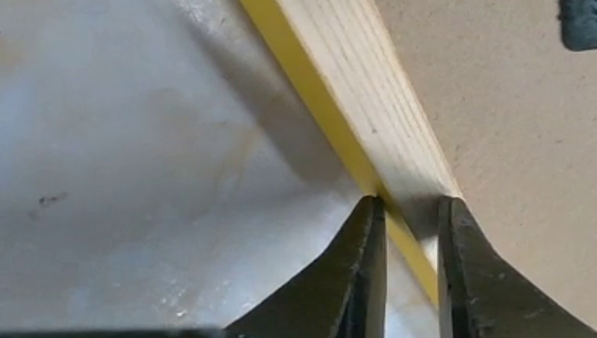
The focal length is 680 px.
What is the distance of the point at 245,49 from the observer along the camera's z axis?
12.7 centimetres

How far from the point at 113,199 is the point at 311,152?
4.1 centimetres

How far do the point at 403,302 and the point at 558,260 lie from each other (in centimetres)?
5.7

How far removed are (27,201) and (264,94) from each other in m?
0.045

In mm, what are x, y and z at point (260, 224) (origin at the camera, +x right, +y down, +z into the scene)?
(-7, 12, 150)

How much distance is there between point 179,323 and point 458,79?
0.080 meters

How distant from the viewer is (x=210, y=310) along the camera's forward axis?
15.5cm

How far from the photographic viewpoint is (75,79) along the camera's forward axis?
0.115 metres

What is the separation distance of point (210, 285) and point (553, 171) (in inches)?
3.87

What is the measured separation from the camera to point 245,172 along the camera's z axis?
0.141 m

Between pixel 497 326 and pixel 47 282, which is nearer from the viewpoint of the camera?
pixel 497 326

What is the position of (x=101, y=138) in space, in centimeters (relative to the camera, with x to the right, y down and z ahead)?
(-3.3, -0.5, 12.2)

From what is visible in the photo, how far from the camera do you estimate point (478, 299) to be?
0.087m

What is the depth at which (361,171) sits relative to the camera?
14.0 cm

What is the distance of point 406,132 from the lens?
131 mm

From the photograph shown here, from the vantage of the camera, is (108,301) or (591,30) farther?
(108,301)

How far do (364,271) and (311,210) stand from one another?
0.054m

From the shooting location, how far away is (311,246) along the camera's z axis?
16.2 centimetres

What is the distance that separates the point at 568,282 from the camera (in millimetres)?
220

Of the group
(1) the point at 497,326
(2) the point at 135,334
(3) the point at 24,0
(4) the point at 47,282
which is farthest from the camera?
(4) the point at 47,282

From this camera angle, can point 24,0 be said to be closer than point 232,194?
Yes

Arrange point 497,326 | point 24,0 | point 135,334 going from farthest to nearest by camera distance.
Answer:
point 24,0 > point 497,326 > point 135,334

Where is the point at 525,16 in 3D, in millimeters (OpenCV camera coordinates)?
(52, -35, 147)
